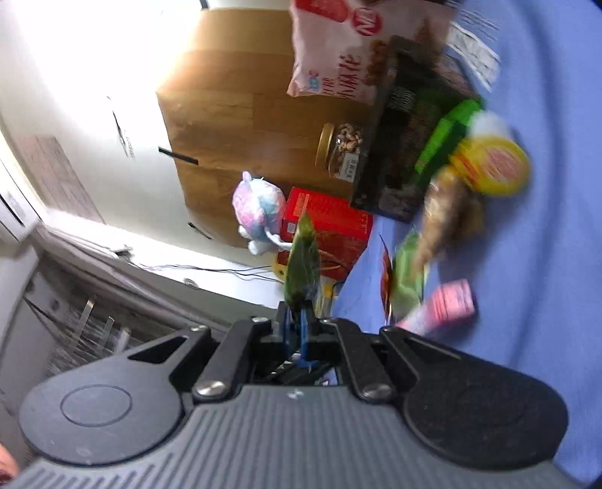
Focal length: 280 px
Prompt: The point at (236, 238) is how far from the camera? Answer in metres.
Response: ~0.93 metres.

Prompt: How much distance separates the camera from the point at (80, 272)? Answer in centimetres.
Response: ~155 centimetres.

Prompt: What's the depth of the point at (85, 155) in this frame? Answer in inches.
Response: ~30 inches.

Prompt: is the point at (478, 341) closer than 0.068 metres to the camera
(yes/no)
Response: No.

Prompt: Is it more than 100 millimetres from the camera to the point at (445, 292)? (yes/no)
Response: Yes.

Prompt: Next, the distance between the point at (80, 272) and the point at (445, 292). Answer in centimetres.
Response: ~213 centimetres.

